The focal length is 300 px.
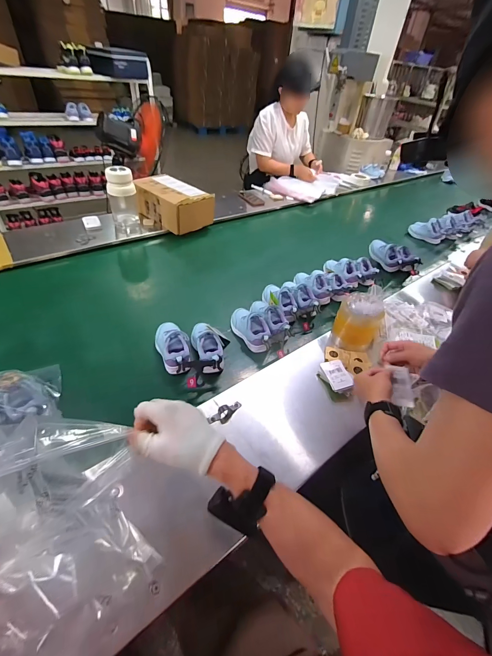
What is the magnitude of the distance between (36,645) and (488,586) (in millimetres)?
488

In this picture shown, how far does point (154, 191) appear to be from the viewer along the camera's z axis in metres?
1.158

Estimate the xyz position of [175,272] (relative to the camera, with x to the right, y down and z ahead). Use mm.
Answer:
(-248, -195, 1042)

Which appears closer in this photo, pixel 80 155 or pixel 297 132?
pixel 297 132

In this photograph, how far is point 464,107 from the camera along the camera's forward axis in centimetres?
34.7

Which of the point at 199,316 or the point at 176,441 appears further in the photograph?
the point at 199,316

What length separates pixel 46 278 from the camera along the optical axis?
918 millimetres

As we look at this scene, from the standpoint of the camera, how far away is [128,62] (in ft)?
5.729

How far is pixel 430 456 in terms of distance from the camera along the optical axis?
0.877 ft

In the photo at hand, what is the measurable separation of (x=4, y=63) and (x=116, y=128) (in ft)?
2.730

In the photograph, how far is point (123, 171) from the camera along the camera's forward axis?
1.036 meters

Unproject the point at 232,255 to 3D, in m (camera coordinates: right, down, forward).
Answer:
(-0.055, -0.288, 1.178)

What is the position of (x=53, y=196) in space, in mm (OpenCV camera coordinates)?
(-1301, -891, 1994)

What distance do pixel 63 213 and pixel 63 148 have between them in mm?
417

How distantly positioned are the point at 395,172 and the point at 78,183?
2319 millimetres

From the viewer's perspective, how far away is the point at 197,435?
37.8cm

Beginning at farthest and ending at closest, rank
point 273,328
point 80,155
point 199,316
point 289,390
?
point 80,155
point 199,316
point 273,328
point 289,390

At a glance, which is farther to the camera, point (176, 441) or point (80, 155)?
point (80, 155)

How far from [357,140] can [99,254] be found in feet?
6.282

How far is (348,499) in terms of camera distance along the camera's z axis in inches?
21.06

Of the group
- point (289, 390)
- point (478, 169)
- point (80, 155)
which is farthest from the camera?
point (80, 155)

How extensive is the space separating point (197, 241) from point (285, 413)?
2.716ft

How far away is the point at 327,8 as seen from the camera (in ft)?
6.514
